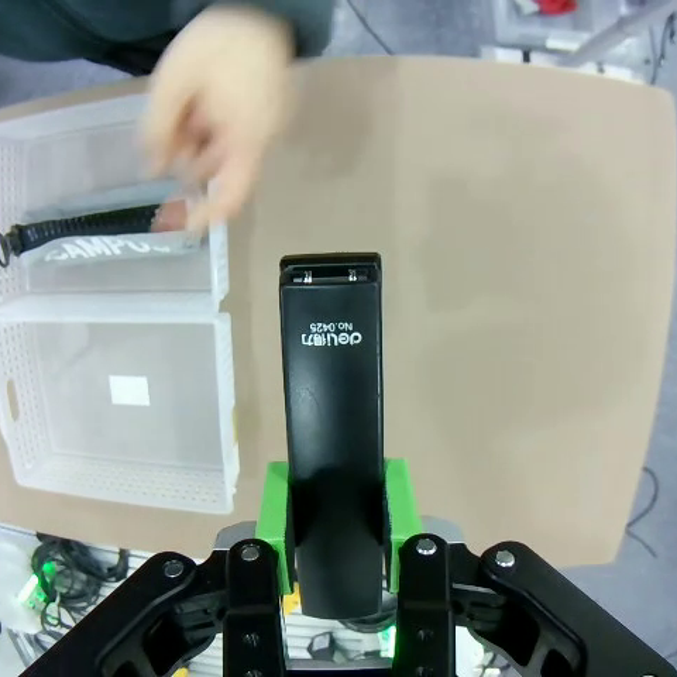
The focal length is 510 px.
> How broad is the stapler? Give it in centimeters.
2.5 cm.
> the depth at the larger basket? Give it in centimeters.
54.5 cm.
